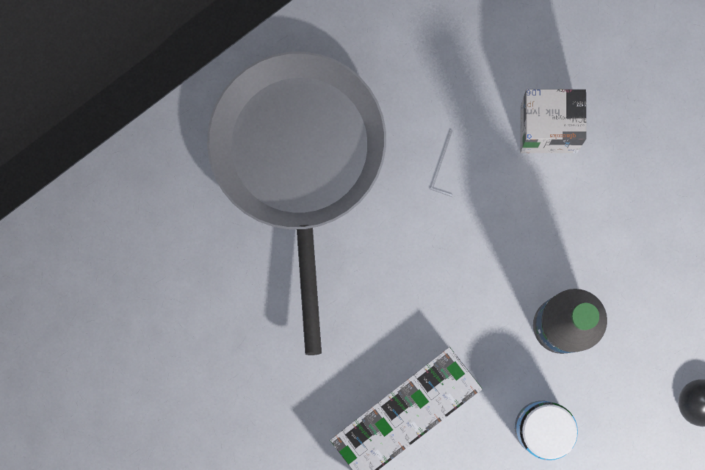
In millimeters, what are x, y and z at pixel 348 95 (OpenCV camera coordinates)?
(-5, -190, 1949)

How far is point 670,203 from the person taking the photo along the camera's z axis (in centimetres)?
191.9

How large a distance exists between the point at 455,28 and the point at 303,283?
0.410m

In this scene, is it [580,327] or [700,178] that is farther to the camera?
[700,178]

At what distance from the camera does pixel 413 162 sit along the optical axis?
6.376 ft

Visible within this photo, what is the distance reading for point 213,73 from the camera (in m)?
1.970

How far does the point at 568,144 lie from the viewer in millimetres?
1858

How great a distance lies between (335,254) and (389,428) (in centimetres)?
25.2

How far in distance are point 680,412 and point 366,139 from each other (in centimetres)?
54.9

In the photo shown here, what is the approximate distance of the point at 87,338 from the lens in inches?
76.54

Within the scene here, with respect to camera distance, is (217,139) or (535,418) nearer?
(535,418)

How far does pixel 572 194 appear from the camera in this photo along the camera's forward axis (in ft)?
6.324

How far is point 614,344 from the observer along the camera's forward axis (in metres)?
1.905

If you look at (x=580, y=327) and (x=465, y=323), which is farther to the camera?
(x=465, y=323)

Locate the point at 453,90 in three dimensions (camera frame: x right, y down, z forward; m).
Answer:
(0.137, -0.196, 1.950)

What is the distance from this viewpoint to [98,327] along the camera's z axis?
1945 millimetres

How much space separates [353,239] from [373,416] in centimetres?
24.6
